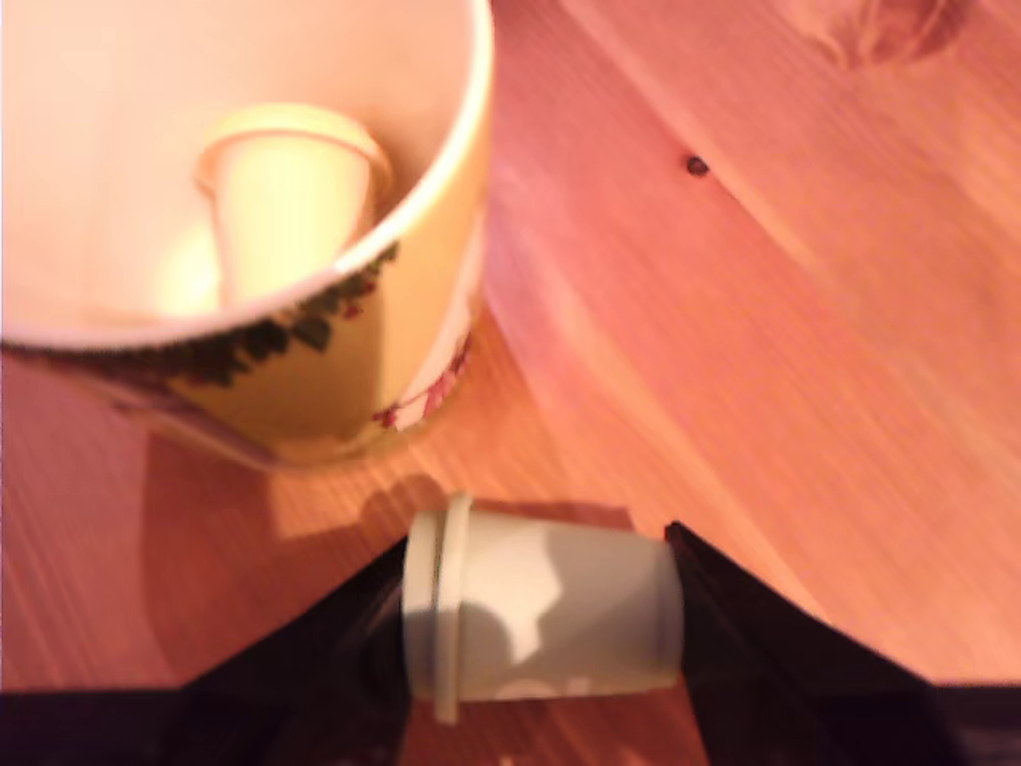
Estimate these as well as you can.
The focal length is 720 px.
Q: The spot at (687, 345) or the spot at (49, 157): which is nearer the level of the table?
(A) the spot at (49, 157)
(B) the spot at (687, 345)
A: (B) the spot at (687, 345)
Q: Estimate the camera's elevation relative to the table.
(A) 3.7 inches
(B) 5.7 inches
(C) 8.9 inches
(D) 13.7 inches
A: (B) 5.7 inches
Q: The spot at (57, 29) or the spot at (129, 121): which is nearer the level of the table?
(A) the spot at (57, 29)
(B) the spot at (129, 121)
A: (B) the spot at (129, 121)
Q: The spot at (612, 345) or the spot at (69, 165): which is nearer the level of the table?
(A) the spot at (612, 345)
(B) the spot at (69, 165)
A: (A) the spot at (612, 345)
